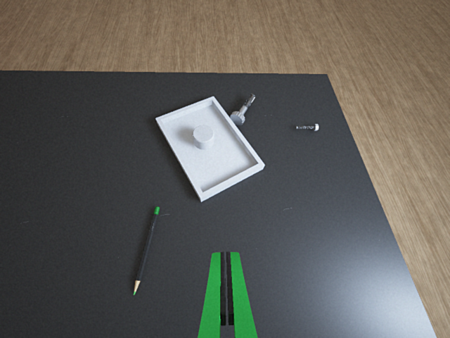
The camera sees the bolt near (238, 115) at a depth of 40.8cm.
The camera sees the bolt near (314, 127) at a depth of 43.2cm.
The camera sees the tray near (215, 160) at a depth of 38.9cm.
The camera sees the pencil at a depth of 30.9cm.
